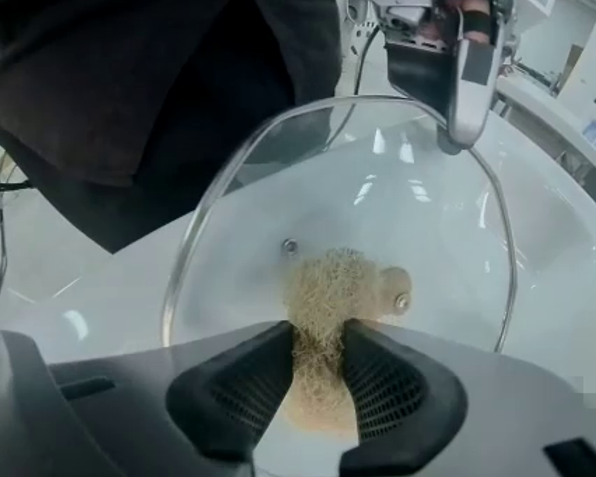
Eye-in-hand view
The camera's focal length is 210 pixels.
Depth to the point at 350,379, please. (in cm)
10 centimeters
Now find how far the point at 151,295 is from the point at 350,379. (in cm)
12 centimeters
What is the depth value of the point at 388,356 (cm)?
7 centimeters
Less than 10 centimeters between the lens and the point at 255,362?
yep
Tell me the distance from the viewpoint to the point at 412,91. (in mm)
134 millimeters
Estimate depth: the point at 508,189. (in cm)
19 centimeters
